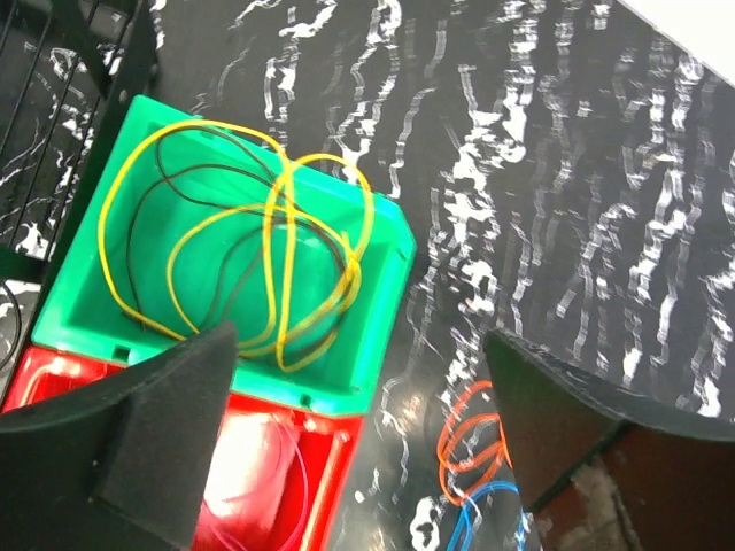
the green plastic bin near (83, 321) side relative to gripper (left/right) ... left
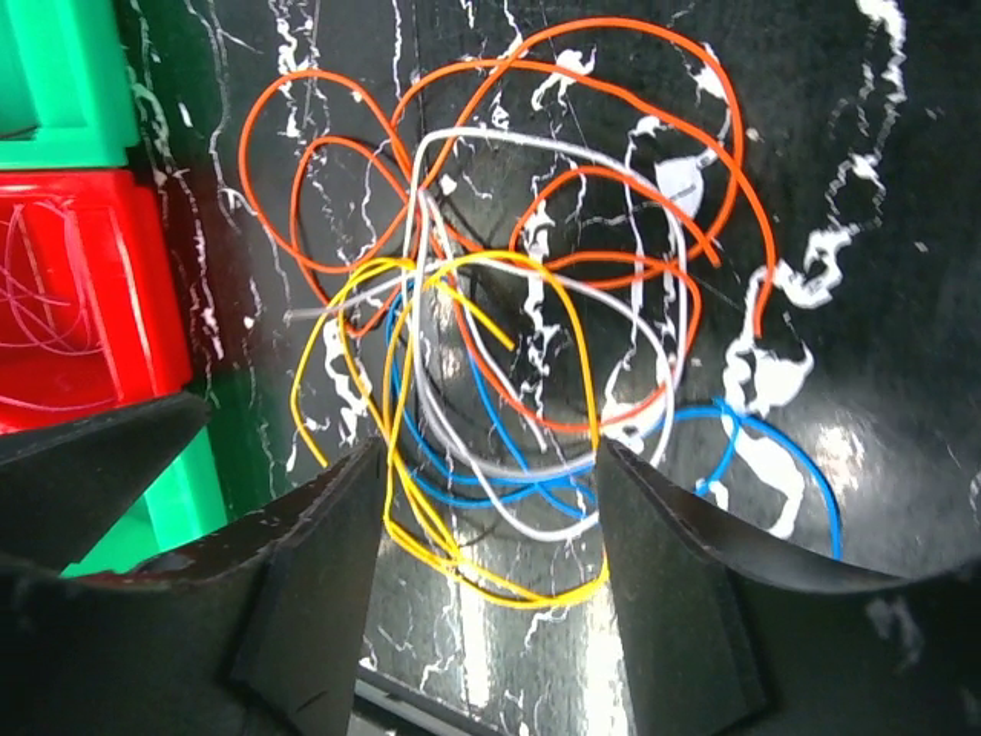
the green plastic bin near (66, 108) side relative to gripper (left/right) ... left
